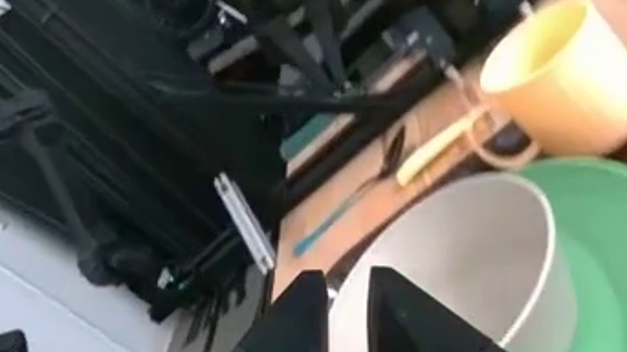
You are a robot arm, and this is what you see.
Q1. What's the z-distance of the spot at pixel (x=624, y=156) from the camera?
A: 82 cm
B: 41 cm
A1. B: 41 cm

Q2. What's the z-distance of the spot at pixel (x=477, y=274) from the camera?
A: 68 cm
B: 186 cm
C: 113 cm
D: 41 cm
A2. D: 41 cm

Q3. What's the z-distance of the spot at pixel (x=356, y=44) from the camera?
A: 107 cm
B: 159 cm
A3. A: 107 cm

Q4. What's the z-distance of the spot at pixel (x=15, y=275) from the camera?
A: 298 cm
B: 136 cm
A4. A: 298 cm

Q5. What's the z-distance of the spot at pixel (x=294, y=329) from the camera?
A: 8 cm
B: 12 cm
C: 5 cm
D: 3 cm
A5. A: 8 cm

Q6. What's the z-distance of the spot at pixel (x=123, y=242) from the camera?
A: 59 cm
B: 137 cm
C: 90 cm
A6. C: 90 cm

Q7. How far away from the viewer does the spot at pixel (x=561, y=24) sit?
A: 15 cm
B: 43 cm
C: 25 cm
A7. B: 43 cm

